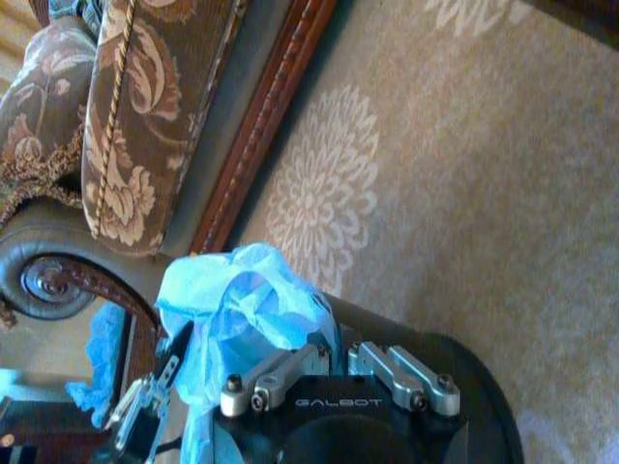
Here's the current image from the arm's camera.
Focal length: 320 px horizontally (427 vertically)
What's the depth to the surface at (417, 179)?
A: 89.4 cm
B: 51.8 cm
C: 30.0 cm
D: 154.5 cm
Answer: B: 51.8 cm
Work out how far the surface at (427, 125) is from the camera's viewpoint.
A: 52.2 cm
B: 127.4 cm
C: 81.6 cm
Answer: A: 52.2 cm
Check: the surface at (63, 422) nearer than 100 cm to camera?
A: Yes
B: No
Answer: B: No
